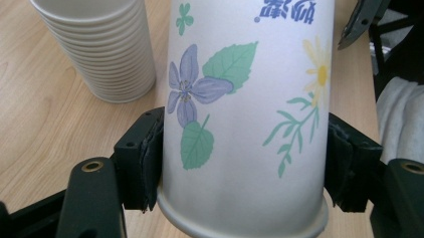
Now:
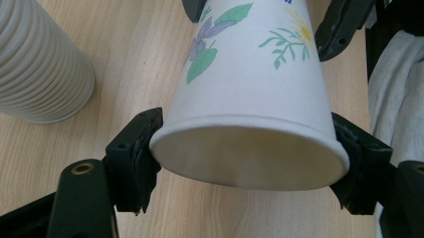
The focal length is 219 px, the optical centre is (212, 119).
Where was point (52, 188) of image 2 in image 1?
[109, 152]
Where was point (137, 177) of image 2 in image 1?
on the gripper
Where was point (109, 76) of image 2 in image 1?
[166, 77]
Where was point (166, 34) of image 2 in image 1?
hidden
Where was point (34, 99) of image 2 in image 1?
[122, 76]
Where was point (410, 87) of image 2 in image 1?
[406, 118]
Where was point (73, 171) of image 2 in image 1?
on the gripper
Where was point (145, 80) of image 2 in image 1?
hidden
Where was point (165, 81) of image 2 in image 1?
hidden
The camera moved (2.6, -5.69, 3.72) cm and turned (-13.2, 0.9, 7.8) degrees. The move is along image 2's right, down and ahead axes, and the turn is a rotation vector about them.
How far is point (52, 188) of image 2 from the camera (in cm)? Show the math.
Match in image 1: (109, 152)
Lens distortion: small
Corrected for the turn = (109, 152) rotated by (13.2, -0.9, -7.8) degrees = (108, 115)
Parallax in y = 115 − 188 = -73 px
Pixels from centre = 115 − 119 = -4 px
Depth = (focal length × move down − pixels from centre × move ahead) / parallax = (219 × (-5.69) − (-4) × 3.72) / (-73) = (-1246.11 − (-14.88)) / (-73) = -1231.23 / (-73) = 16.9 cm
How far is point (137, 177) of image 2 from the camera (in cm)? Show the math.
Match in image 1: it moves with the camera, so can't triangulate
Depth ≈ 7.3 cm
